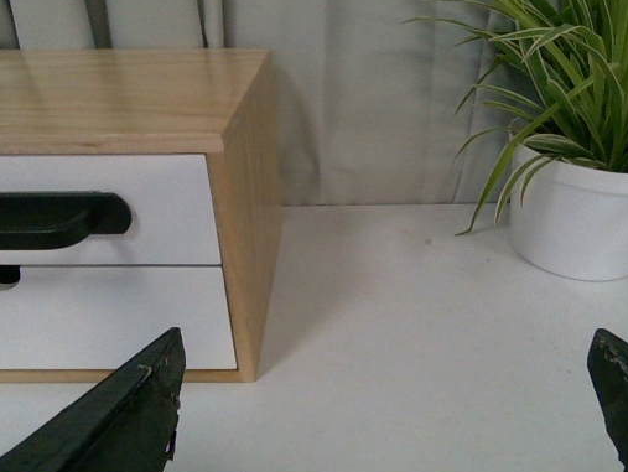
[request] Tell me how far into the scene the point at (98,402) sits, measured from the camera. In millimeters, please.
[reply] 79
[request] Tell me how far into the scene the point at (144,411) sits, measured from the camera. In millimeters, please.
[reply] 85
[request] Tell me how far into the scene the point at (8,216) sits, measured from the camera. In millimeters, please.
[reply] 301
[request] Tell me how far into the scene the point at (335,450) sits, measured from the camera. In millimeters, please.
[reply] 343
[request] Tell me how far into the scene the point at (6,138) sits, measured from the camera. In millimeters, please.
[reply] 294
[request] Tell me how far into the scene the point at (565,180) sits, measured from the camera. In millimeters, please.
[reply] 439
